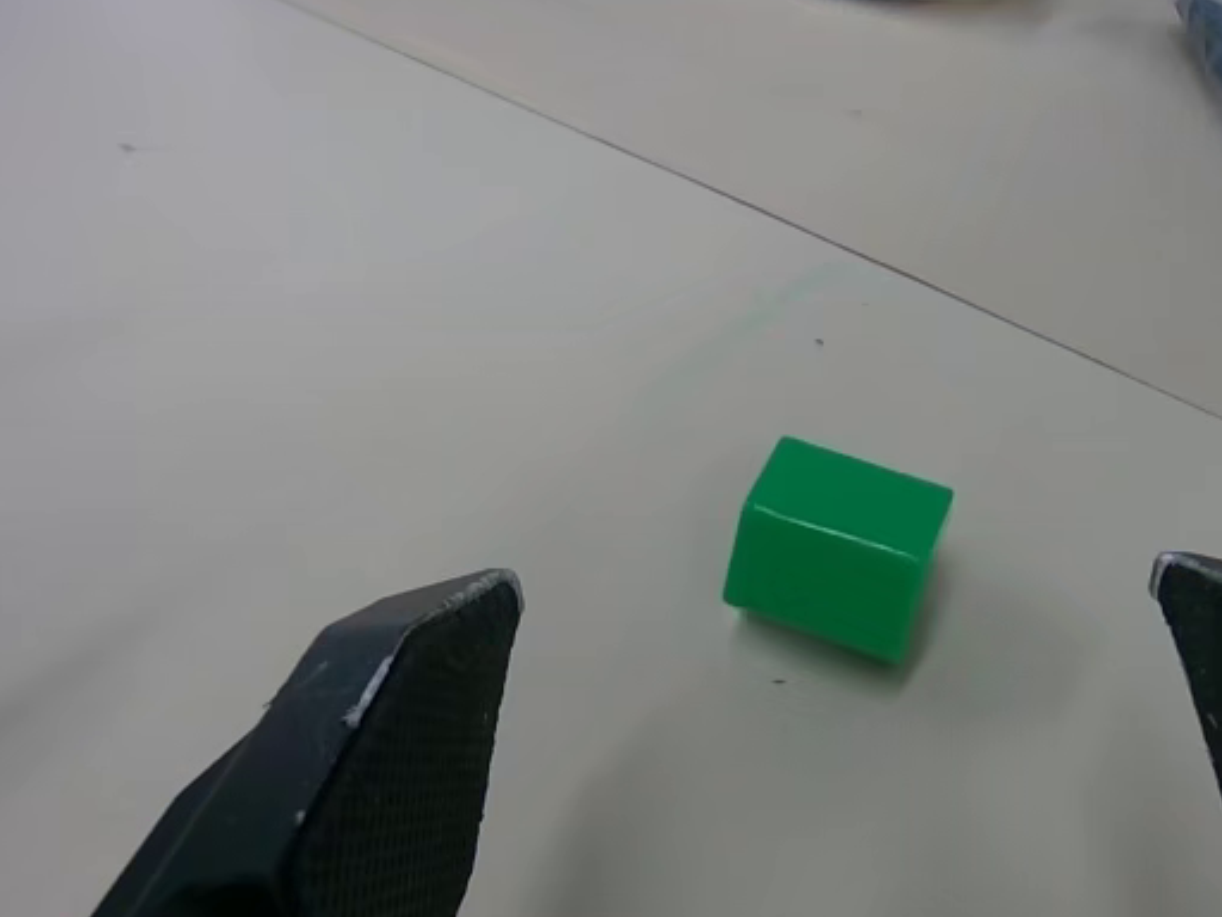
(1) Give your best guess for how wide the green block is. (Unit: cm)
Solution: About 2.8 centimetres, judging by the image.
